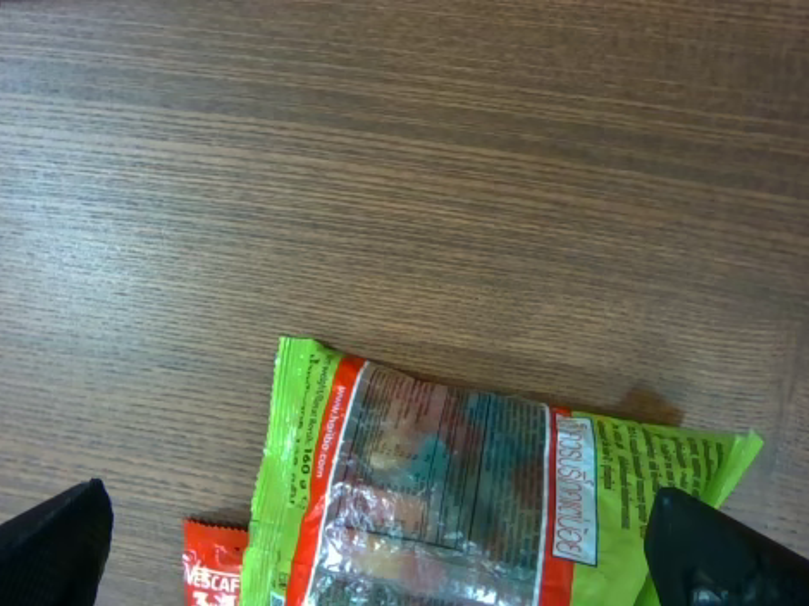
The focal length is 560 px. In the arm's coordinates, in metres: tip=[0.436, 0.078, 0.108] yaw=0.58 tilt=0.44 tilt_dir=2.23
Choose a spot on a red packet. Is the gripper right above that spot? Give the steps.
Red packet: pixel (214, 543)
Going straight down, the gripper lands at: (388, 418)
Error right in the image ≈ -0.066 m
Error up in the image ≈ -0.053 m
Image right, in the arm's axes = (cos(yaw), sin(yaw)) = (cos(0.58), sin(0.58)) = (0.836, 0.548)
Image up, in the arm's axes = (-sin(yaw), cos(yaw)) = (-0.548, 0.836)
Move = error right × image right + error up × image up = -0.066 × (0.836, 0.548) + (-0.053) × (-0.548, 0.836) = (-0.026, -0.080) m
New position = tip + move = (0.436, 0.078) + (-0.026, -0.080) = (0.410, -0.002) m
Distance to move = √((-0.026)² + (-0.080)²) = 0.084 m
Lined up (within 0.02 m)? 0.084 ≥ 0.02, so no
